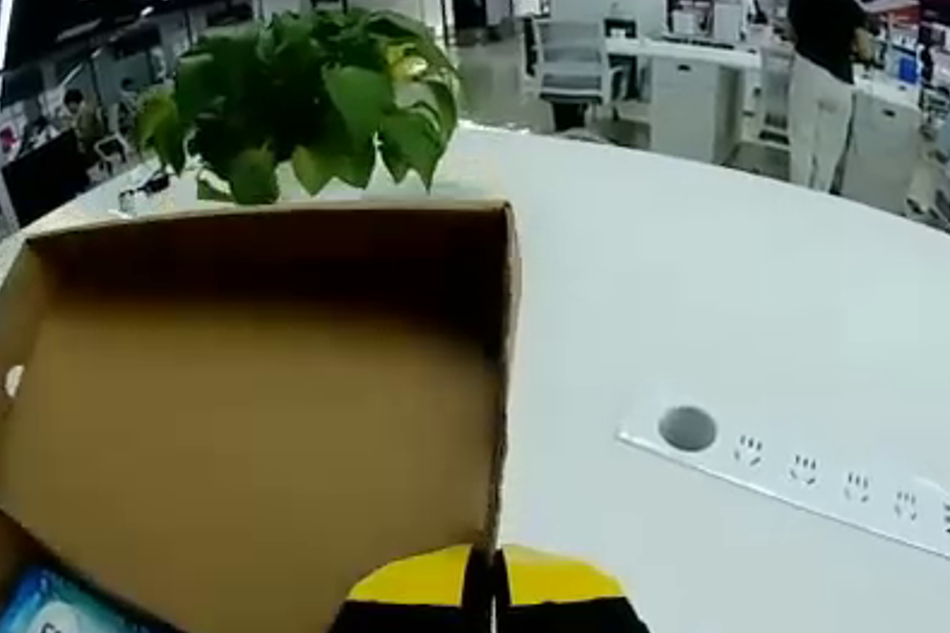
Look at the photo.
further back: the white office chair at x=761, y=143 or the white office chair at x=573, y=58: The white office chair at x=573, y=58
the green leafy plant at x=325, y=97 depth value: 425 mm
